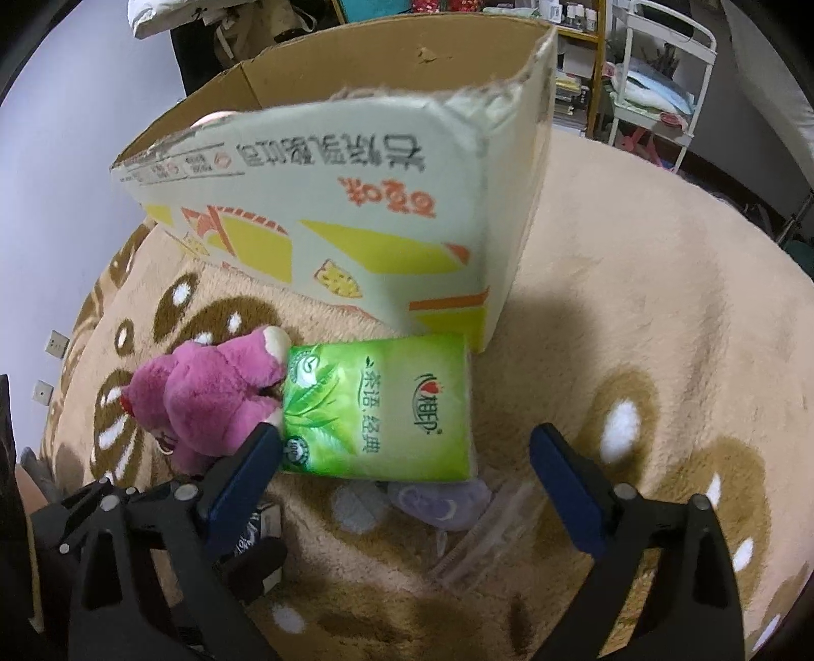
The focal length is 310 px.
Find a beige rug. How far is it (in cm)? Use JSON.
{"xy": [636, 305], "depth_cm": 13.3}
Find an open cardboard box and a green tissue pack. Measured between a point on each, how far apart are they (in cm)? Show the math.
Open cardboard box: at (356, 204), depth ~ 7.5 cm
Green tissue pack: at (377, 412), depth ~ 10.4 cm
Difference in the image plane ~ 6.0 cm
Depth difference = 10.4 - 7.5 = 2.9 cm
Distance = sqrt(difference in the image plane**2 + depth difference**2) = sqrt(6.0**2 + 2.9**2) = 6.7 cm
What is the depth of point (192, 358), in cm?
12.5
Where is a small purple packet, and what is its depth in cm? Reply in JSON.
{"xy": [443, 504], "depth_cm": 11.3}
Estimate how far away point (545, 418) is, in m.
0.124
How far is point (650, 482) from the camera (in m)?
0.099
